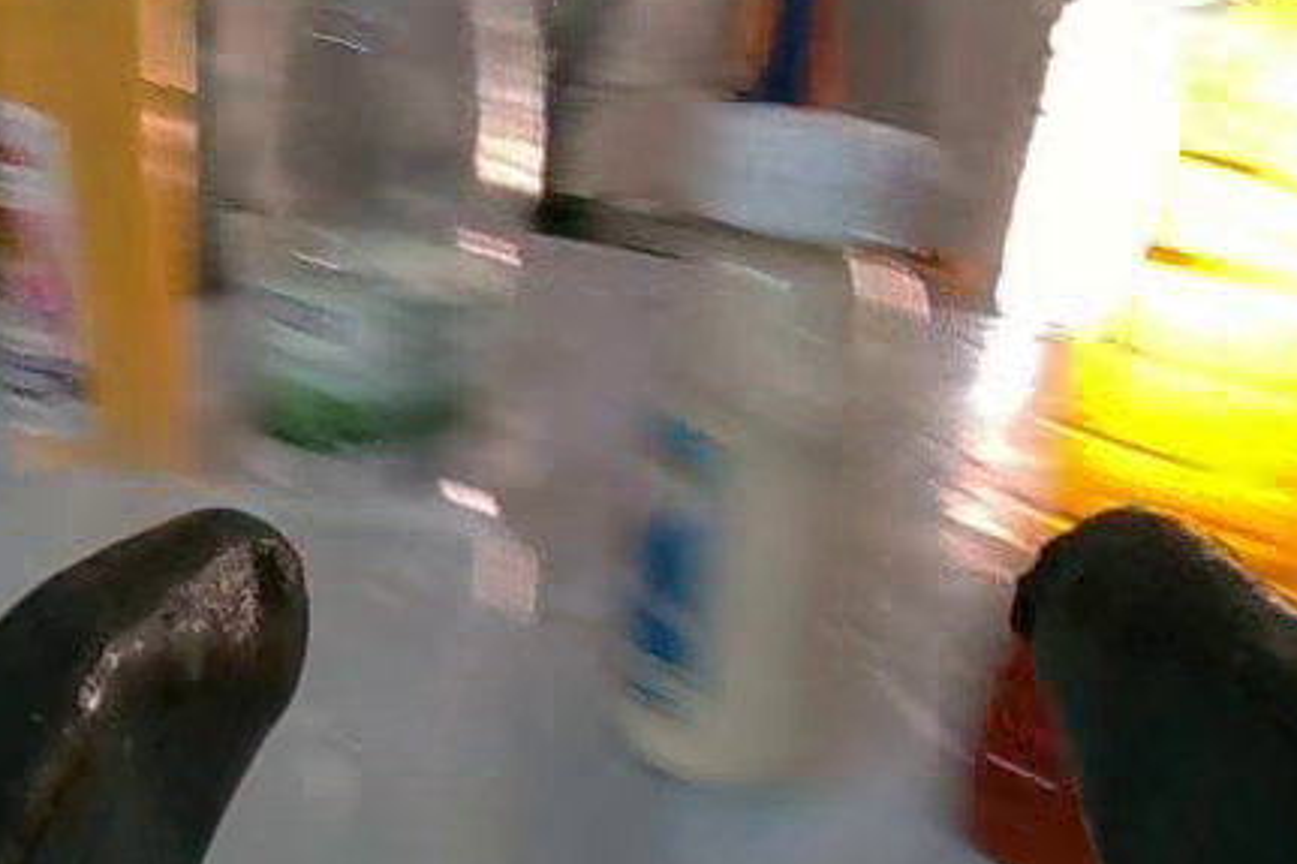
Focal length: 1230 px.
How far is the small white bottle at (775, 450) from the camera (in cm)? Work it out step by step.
Actual size: about 14.5 cm
Edges: (731, 785), (820, 114)
Size in pixels = sqrt((820 - 731)^2 + (785 - 114)^2) = 677 px
Distance from the camera = focal length * actual size / size in pixels = 1230 * 14.5 / 677 = 26.3 cm
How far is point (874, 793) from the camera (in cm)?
27.6
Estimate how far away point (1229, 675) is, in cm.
7.5
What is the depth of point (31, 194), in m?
0.353
